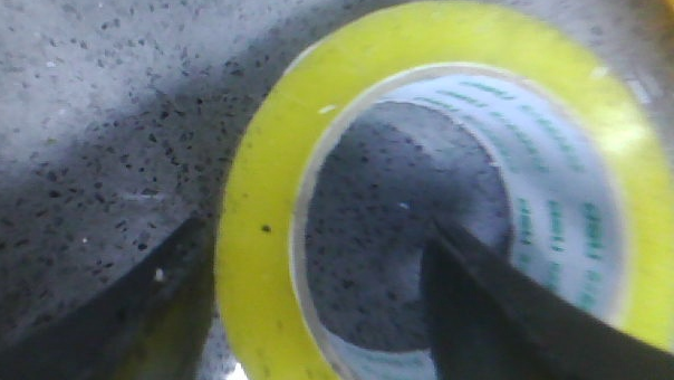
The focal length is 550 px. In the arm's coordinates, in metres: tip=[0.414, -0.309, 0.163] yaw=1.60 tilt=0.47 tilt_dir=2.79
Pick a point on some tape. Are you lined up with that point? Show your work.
Tape: at (566, 133)
Spot straight below the gripper: (315, 282)
Gap right in the picture: about 0.062 m
Gap up in the picture: about 0.034 m
Picture right, in the arm's axes = (cos(yaw), sin(yaw)) = (cos(1.60), sin(1.60)) = (-0.029, 1.000)
Picture up, in the arm's axes = (-sin(yaw), cos(yaw)) = (-1.000, -0.029)
Move = gap right * picture right + gap up * picture up = 0.062 * (-0.029, 1.000) + 0.034 * (-1.000, -0.029) = (-0.036, 0.061) m
New position = tip + move = (0.414, -0.309) + (-0.036, 0.061) = (0.378, -0.248) m
Distance to move = sqrt((-0.036)^2 + 0.061^2) = 0.071 m
Lined up (within 0.02 m)? 0.071 >= 0.02, so no
